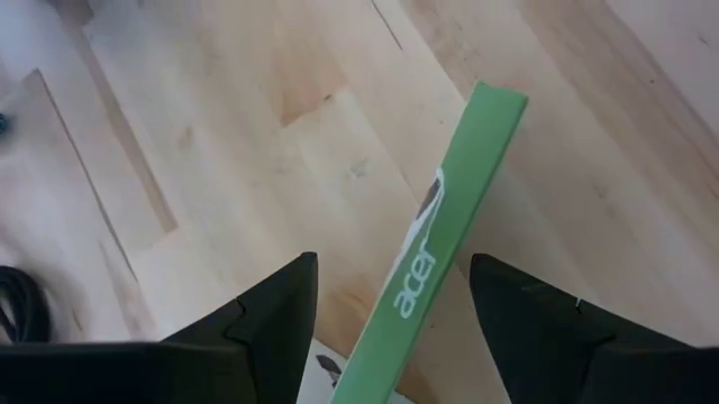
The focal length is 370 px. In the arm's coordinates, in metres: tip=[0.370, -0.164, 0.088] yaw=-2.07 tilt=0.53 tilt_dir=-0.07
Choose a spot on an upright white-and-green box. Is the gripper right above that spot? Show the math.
Upright white-and-green box: at (444, 240)
Spot straight below the gripper: (396, 268)
Error right in the picture ≈ 0.014 m
Error up in the picture ≈ 0.008 m
Picture right, in the arm's axes = (cos(yaw), sin(yaw)) = (cos(-2.07), sin(-2.07)) = (-0.479, -0.878)
Picture up, in the arm's axes = (-sin(yaw), cos(yaw)) = (0.878, -0.479)
Move = error right * picture right + error up * picture up = 0.014 * (-0.479, -0.878) + 0.008 * (0.878, -0.479) = (0.000, -0.016) m
Goal = tip + move = (0.370, -0.164) + (0.000, -0.016) = (0.370, -0.180) m
Length of the move = sqrt(0.000^2 + (-0.016)^2) = 0.016 m
Lined up (within 0.02 m)? 0.016 < 0.02, so yes
